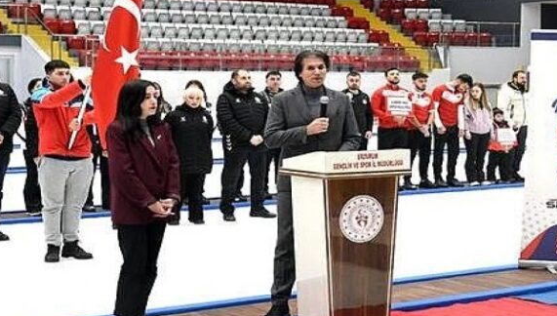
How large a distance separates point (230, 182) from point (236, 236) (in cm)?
123

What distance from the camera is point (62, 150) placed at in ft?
24.6

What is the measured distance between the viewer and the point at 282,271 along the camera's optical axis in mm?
5842

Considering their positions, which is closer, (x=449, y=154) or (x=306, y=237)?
(x=306, y=237)

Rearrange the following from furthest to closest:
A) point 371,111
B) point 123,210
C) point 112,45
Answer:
point 371,111 > point 112,45 > point 123,210

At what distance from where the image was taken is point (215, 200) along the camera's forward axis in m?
11.7

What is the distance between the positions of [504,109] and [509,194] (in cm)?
144

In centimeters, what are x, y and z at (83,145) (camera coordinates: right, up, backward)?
(-137, 9, -760)

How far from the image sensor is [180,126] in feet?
32.2

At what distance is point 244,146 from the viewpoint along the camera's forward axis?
33.4ft

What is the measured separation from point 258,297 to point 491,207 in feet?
18.5

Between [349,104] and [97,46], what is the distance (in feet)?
47.1

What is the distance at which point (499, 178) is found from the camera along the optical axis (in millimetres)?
14139

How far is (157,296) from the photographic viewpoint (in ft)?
21.5

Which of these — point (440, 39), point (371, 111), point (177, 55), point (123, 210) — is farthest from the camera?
point (440, 39)

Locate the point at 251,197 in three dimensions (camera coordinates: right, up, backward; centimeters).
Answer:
(-26, -38, -1039)

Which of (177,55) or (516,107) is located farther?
(177,55)

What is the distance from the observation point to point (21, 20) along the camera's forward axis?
68.4 ft

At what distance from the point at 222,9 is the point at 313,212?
21.2m

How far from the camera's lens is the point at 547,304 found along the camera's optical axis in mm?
6348

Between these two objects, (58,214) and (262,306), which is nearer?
(262,306)

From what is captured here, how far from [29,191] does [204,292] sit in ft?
13.2

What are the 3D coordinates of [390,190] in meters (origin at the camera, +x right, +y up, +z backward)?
(0.57, -0.17, -5.53)
